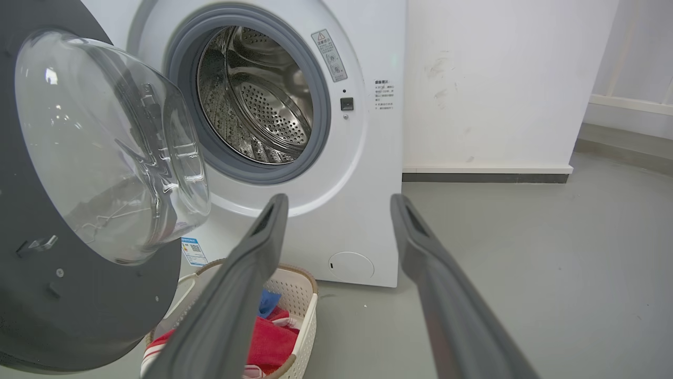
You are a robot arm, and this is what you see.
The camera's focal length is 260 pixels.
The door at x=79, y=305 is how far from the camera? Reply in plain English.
Seen from the camera, the door at x=79, y=305 lies at a depth of 8.0 in.
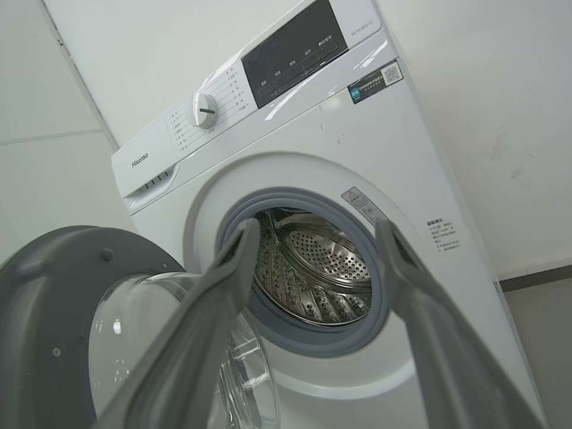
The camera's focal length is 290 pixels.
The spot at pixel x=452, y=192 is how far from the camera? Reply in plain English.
Seen from the camera, the spot at pixel x=452, y=192 lies at a depth of 13.8 in.
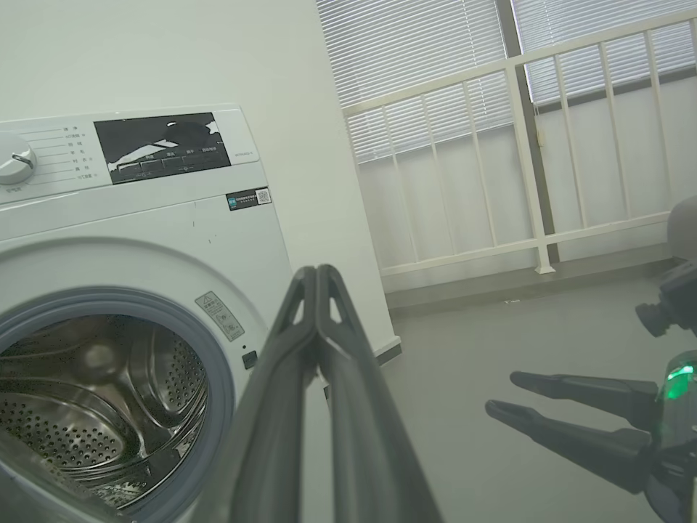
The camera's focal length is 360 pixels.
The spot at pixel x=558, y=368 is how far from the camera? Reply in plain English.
Seen from the camera, the spot at pixel x=558, y=368 lies at a depth of 44.4 in.
